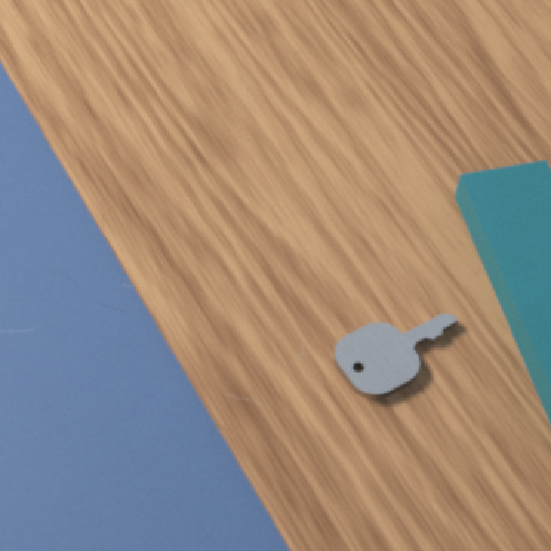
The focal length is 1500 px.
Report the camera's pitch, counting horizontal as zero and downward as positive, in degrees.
54
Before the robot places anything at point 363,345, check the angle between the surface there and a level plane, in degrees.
0
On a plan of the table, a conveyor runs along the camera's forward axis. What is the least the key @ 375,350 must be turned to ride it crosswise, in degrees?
32
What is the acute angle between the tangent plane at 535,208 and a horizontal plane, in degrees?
0
